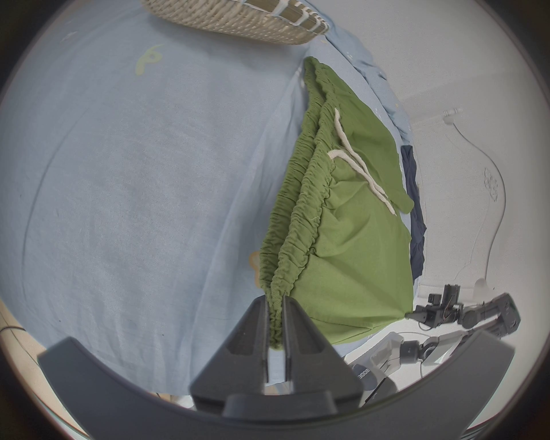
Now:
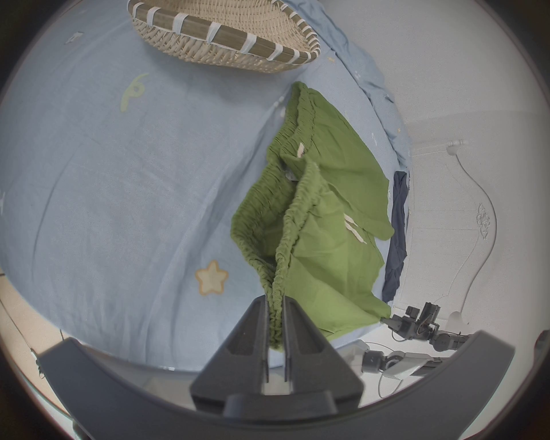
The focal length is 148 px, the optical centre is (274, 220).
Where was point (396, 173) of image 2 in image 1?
[402, 147]
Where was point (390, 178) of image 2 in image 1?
[399, 152]
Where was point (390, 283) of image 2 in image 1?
[416, 258]
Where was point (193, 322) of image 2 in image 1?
hidden
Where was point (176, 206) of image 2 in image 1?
[217, 169]
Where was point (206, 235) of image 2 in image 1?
[257, 204]
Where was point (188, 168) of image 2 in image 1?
[225, 126]
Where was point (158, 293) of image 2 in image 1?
[201, 293]
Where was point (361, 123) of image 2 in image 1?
[365, 99]
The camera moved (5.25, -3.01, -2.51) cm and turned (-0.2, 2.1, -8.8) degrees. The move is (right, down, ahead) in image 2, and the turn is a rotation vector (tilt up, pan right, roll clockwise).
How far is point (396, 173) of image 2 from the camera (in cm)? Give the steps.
Same point in image 1: (402, 147)
Lens distortion: too large to triangulate
Depth ≈ 57.7 cm
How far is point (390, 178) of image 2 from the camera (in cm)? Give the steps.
Same point in image 1: (399, 152)
Lens distortion: too large to triangulate
Depth ≈ 53.8 cm
